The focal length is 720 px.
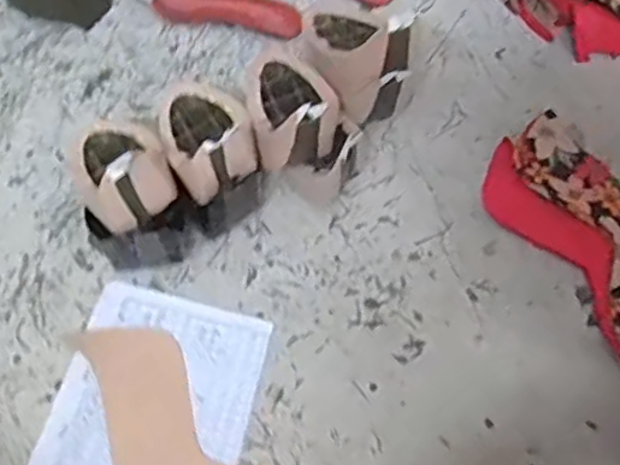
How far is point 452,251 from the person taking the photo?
2.164 feet

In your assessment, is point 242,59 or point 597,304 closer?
point 597,304

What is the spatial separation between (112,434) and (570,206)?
444 millimetres

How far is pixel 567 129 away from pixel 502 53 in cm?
11.1

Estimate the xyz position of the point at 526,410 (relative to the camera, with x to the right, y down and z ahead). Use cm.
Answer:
(16.8, 13.7, 59.9)

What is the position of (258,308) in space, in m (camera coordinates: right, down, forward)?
(-0.045, 0.063, 0.619)

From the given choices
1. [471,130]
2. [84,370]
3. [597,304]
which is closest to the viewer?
[84,370]

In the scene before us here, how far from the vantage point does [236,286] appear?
0.627 m

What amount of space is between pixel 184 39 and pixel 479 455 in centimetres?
49.9

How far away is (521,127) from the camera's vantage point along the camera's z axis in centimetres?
72.5

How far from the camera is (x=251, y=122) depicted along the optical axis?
1.983 ft

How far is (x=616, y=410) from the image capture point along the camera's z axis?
0.601 meters

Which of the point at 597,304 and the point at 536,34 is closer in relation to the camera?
the point at 597,304

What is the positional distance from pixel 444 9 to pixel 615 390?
1.422 ft

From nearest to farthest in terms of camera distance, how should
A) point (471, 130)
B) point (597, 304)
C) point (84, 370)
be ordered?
1. point (84, 370)
2. point (597, 304)
3. point (471, 130)

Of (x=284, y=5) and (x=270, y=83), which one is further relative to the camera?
(x=284, y=5)

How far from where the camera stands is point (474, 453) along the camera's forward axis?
0.580 meters

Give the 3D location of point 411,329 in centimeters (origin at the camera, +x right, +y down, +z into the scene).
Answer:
(8.3, 7.9, 62.2)

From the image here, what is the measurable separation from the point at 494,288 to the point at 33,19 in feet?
1.837

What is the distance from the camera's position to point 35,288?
0.615 meters

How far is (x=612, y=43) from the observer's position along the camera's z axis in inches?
30.71

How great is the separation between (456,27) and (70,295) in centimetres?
49.8

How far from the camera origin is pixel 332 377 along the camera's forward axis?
599 mm
